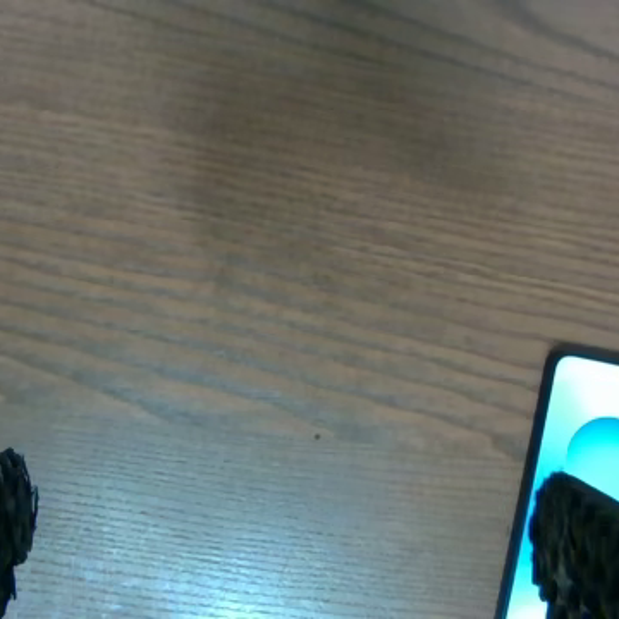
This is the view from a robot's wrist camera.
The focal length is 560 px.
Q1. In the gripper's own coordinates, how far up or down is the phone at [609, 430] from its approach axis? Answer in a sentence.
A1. Shift 105 millimeters down.

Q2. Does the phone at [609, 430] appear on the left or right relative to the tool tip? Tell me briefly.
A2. Right.

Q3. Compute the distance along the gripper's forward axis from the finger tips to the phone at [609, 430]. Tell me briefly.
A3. Looks like 153 millimeters.

